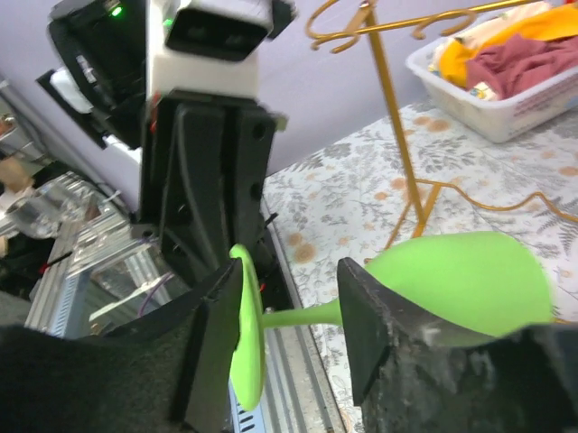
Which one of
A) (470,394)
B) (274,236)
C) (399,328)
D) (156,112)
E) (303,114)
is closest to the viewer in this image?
(470,394)

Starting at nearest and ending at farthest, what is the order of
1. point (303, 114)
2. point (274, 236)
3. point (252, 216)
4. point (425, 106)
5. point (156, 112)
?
point (156, 112) → point (252, 216) → point (274, 236) → point (425, 106) → point (303, 114)

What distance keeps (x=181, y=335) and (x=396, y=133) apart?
0.34m

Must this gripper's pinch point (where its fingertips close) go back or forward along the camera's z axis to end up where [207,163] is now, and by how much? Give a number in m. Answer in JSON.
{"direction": "forward", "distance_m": 0.029}

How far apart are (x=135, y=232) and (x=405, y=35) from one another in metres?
0.71

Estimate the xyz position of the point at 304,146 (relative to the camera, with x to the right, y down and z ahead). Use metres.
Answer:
(0.029, -0.172, 0.820)

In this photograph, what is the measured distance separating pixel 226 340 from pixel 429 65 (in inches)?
27.29

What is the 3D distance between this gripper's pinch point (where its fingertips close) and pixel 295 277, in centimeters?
41.3

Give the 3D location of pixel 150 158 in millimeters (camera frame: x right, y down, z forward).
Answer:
(-78, -34, 194)

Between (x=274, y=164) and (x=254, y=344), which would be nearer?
(x=254, y=344)

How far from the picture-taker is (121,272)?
0.76 metres

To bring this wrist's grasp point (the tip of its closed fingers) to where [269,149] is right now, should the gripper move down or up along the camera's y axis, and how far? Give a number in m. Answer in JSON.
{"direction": "up", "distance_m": 0.058}

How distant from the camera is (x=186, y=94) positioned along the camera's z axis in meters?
0.18

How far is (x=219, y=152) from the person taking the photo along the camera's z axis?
0.596 feet

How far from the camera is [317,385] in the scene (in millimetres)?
430

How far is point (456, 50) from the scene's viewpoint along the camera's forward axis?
1.871 feet

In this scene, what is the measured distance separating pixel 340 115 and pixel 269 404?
23.64 inches

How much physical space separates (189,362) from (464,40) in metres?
0.73

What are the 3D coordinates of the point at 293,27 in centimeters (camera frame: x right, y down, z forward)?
(0.2, -36.2, 65.7)

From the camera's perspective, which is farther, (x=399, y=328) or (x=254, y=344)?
(x=254, y=344)

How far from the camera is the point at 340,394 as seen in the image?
1.352 ft

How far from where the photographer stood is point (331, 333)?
469mm

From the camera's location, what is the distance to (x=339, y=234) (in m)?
0.58

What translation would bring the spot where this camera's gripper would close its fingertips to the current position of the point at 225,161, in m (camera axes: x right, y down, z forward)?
(-0.035, -0.051, 0.040)

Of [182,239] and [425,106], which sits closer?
[182,239]

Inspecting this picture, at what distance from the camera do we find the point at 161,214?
21.5 centimetres

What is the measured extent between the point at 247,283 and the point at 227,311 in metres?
0.05
